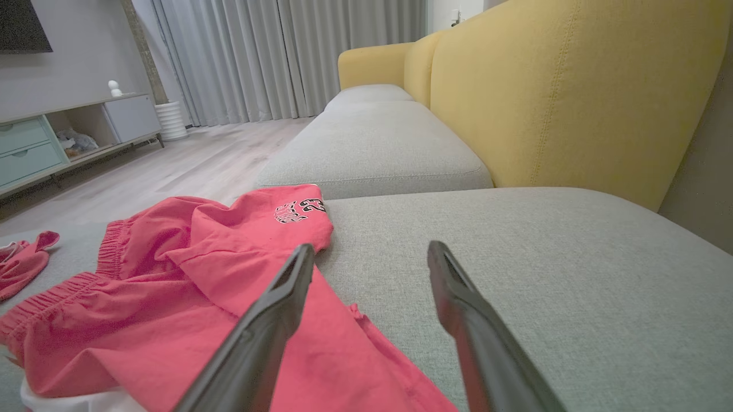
Of the yellow backrest located at (572, 86) and the surface at (116, 295), nearest the camera position is the surface at (116, 295).
Judging by eye, the surface at (580, 36) is 41.5 centimeters from the camera.
In this photo, of the surface at (377, 179) and the surface at (98, 83), the more distant one is the surface at (98, 83).
